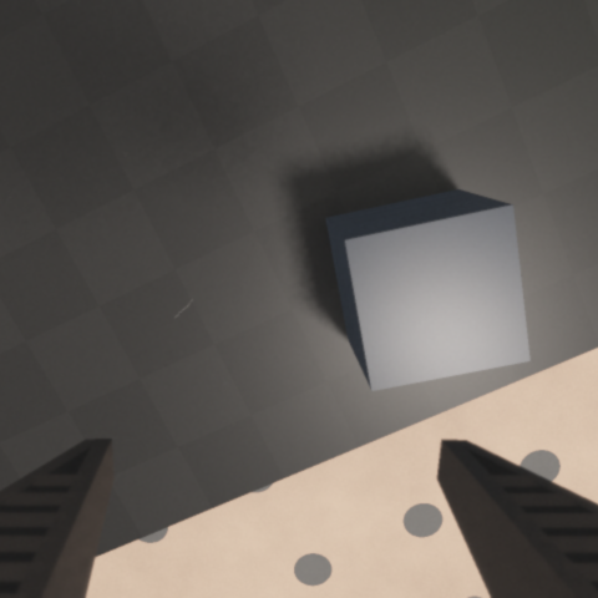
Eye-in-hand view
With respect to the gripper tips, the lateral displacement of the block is 6 cm right.
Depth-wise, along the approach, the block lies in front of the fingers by 9 cm.
